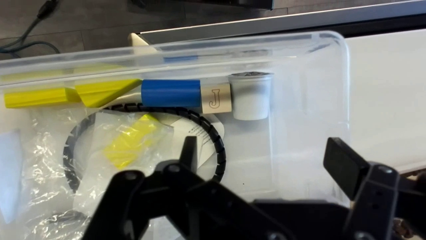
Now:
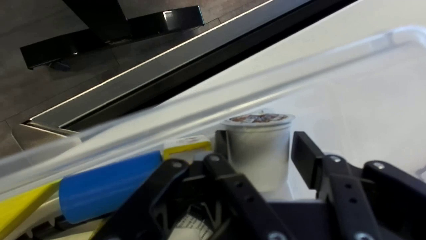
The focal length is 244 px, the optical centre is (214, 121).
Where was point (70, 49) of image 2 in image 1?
out of view
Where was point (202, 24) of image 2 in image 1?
[270, 8]
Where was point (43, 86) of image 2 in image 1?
[118, 13]
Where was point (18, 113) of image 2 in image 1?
[92, 28]
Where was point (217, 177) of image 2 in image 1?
on the gripper
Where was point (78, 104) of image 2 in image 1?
[166, 35]
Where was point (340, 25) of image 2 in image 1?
[364, 46]
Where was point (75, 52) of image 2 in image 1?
out of view
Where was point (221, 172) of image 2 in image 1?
on the gripper
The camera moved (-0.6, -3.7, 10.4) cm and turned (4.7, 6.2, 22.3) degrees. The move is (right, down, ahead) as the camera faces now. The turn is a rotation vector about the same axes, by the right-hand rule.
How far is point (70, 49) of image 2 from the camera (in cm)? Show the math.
Same point in image 1: out of view, so can't triangulate
Depth by eye ≈ 94.6 cm
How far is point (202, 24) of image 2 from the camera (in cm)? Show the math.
Same point in image 1: (270, 8)
Lens distortion: small
With the camera's turn undone = (270, 8) rotated by (-4.7, -6.2, -22.3) degrees = (201, 25)
Shift in x = 201 - 202 = -1 px, too small to triangulate
Depth by eye ≈ 100.2 cm
